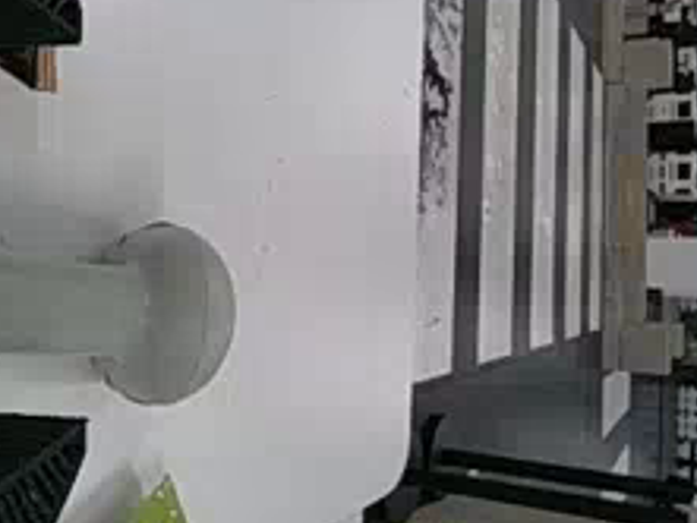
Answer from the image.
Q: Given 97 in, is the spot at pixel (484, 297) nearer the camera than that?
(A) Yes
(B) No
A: B
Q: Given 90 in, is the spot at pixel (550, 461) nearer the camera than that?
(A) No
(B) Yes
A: A
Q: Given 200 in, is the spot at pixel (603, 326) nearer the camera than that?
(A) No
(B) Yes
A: A
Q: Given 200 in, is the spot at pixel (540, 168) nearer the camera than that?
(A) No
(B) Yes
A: B
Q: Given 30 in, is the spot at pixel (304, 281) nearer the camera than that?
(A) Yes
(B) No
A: A
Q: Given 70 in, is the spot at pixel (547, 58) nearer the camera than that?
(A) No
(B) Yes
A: A
